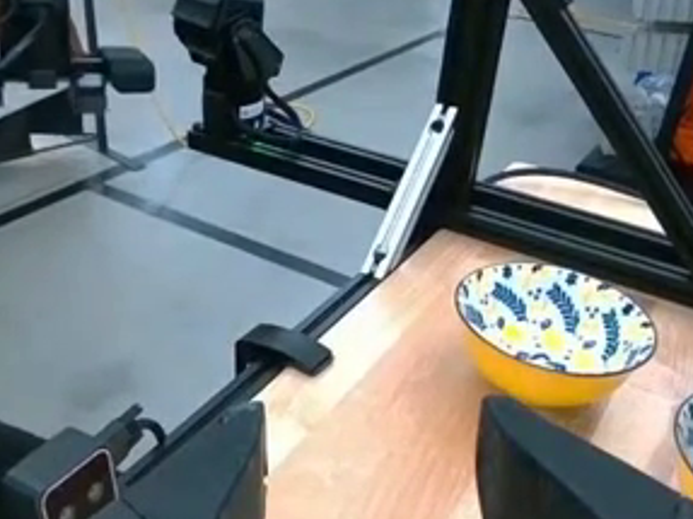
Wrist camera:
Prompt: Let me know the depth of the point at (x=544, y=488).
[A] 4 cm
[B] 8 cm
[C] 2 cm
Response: [B]

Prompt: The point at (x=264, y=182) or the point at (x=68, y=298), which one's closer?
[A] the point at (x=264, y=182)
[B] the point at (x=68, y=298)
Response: [B]

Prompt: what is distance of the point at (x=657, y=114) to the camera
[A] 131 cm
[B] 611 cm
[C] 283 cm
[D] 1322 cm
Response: [C]

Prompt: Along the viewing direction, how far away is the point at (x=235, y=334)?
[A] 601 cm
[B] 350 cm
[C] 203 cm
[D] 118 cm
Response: [C]

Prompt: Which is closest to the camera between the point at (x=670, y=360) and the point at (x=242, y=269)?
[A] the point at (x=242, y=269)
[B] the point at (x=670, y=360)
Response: [B]

